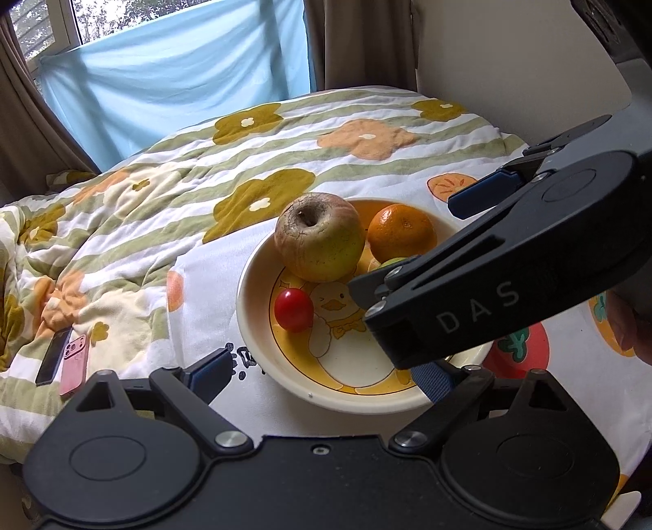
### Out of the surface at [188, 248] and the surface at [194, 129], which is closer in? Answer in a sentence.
Of the two, the surface at [188, 248] and the surface at [194, 129], the one nearest the camera is the surface at [188, 248].

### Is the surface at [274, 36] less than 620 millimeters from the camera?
no

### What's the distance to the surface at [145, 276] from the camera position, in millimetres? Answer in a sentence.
The surface at [145, 276] is at a depth of 580 millimeters.

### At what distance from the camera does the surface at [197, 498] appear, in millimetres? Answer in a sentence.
The surface at [197, 498] lies at roughly 43 millimeters from the camera.

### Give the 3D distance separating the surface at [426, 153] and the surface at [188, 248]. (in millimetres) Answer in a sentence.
Measured point to point, the surface at [426, 153] and the surface at [188, 248] are 656 millimeters apart.

